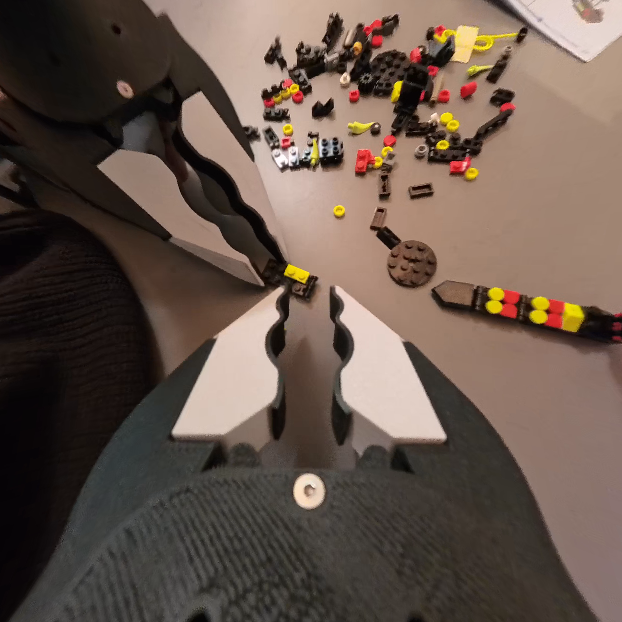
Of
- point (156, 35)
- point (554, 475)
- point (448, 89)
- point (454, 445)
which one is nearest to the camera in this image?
point (454, 445)

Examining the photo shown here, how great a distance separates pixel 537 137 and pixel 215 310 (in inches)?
10.21

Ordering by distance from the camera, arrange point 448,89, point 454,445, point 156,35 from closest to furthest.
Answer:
point 454,445, point 156,35, point 448,89

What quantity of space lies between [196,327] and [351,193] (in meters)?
0.15

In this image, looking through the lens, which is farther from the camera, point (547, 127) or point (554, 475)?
point (547, 127)

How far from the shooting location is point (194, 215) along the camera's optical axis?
14.2 cm

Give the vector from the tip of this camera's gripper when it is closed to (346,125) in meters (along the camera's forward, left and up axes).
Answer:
(0.053, -0.028, 0.132)

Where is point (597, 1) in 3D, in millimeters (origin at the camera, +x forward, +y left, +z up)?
(197, -217, 234)

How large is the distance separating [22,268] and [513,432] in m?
0.31

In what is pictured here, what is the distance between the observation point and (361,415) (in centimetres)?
6.8

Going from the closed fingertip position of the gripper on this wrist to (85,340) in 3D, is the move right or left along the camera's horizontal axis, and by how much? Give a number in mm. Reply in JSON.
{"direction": "left", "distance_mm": 140}

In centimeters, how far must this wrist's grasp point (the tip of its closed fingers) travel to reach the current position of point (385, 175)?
10.5

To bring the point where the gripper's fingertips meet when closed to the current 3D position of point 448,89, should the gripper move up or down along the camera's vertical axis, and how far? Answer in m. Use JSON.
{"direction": "up", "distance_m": 0.156}

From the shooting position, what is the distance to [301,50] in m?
0.22

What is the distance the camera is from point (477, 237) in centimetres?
17.6

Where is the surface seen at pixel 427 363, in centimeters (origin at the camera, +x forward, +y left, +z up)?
(8.4, -3.8, -1.7)

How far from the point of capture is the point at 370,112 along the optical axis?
205mm

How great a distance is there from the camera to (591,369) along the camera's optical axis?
0.498 ft

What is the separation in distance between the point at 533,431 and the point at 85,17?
0.29 meters

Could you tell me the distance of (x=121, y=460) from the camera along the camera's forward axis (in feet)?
0.19

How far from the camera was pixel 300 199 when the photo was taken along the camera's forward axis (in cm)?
19.9

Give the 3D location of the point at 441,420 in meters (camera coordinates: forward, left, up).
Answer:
(0.067, -0.033, -0.028)

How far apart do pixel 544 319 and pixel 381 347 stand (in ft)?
0.41

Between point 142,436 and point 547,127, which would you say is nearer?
point 142,436

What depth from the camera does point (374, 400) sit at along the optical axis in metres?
0.07

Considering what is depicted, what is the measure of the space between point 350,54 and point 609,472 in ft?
1.09

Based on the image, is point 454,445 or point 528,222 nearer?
point 454,445
